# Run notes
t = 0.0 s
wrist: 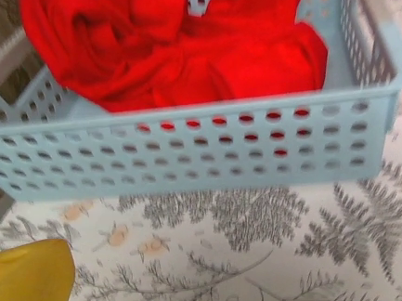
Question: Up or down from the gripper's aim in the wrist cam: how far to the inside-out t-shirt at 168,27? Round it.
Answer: up by 0.01 m

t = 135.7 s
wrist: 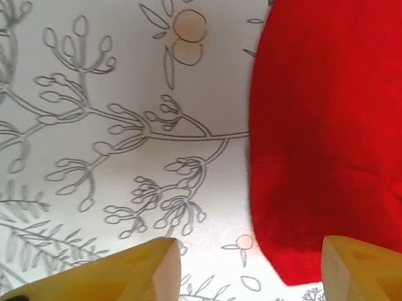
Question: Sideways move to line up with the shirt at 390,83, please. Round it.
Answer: right by 0.05 m

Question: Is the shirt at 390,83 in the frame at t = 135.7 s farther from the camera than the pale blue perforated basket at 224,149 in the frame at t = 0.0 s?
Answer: no

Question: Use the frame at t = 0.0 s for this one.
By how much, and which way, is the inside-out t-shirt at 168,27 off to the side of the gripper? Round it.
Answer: left by 0.07 m

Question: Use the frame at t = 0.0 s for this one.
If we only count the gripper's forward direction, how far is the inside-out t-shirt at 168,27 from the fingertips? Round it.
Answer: 0.23 m

